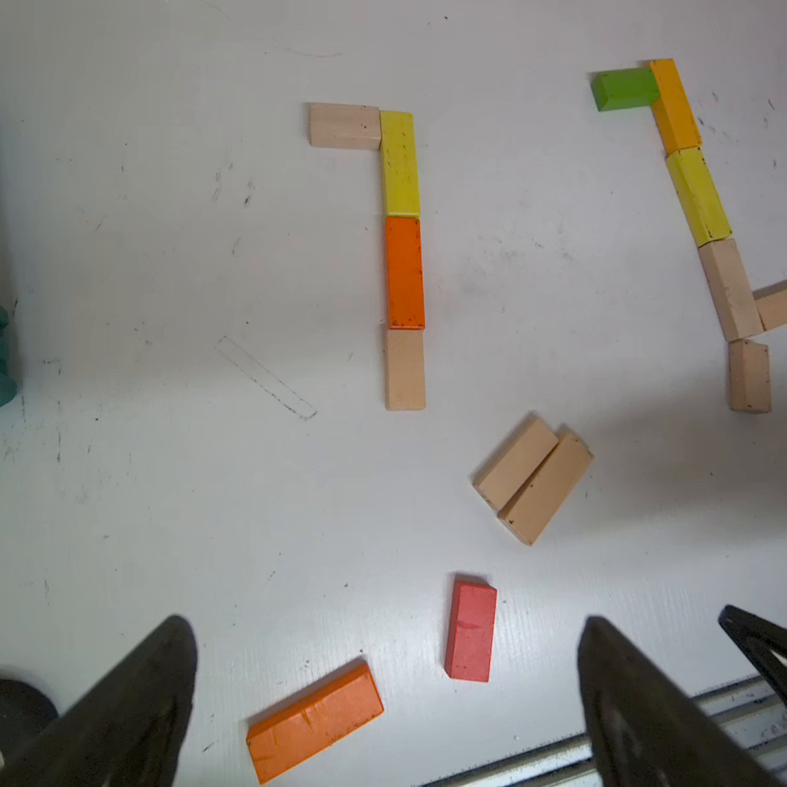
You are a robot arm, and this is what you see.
- In which direction and by how much should the end effector translate sideways to align with the black tape roll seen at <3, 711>? (Unit: centimetres) A rough figure will do.
= 23 left
- if the hand moves 8 centimeters straight ahead, does it still fall short of the red block seen at <471, 637>
Yes or no?
= Yes
- Alignment to the yellow block seen at <397, 121>, two components please: lateral and vertical. (Unit: centimetres) A rough figure will do.
= 1 right, 11 up
- Compute the lateral displacement of the red block seen at <471, 637> from the center of the fingertips. (Unit: centimetres) A rough figure will do.
= 6 right
- Using the camera on the wrist, should the hand be nudged up or down to point right at the black tape roll?
= down
- How far is the orange block seen at <296, 733> displaced sideways from the gripper fingers? (Unit: centimetres) A rough figure will do.
= 6 left
